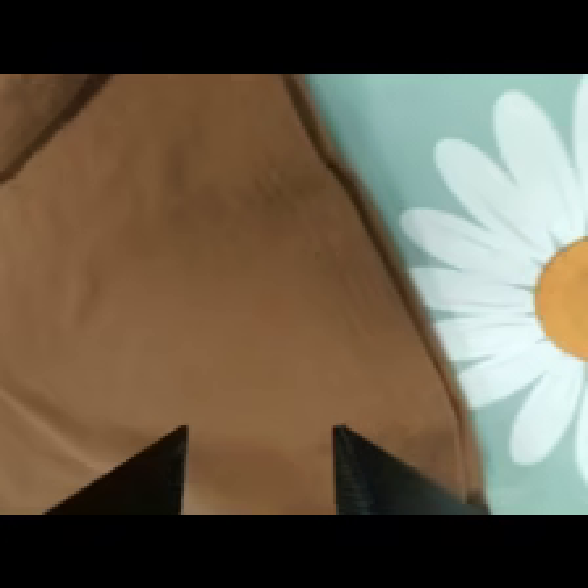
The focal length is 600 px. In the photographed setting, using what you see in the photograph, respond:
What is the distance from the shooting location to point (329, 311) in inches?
8.85

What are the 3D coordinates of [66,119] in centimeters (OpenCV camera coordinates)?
(-7.8, -8.6, 25.1)

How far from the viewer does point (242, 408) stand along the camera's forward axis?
0.889 ft

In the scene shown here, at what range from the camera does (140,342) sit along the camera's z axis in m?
0.289

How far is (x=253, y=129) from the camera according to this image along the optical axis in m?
0.209

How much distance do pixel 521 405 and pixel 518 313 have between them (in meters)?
0.034

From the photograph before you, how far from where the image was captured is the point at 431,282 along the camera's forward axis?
0.653 ft

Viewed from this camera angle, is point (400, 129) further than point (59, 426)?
No

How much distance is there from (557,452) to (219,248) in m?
0.142

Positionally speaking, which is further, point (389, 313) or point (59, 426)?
point (59, 426)

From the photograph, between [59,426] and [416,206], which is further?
[59,426]

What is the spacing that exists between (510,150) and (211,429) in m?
0.180

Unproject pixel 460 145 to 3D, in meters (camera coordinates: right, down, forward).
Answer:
(0.060, -0.053, 0.176)

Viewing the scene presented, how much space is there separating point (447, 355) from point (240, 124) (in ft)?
0.354

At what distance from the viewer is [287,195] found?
213 millimetres

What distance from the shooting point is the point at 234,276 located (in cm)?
24.1

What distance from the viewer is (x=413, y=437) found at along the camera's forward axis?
230 mm

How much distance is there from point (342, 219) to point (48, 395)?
7.85 inches

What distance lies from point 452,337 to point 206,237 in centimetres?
10.2

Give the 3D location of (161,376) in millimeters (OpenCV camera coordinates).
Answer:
(-45, 24, 291)

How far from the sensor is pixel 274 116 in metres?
0.202
